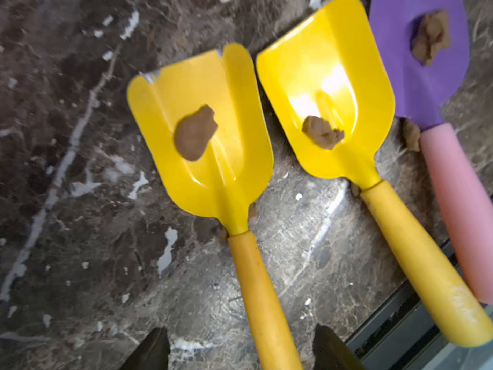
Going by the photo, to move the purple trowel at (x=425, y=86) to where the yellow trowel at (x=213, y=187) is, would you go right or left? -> left
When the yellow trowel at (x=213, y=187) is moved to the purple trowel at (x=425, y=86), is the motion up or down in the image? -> up
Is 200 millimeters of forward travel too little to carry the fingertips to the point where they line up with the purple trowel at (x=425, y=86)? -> no
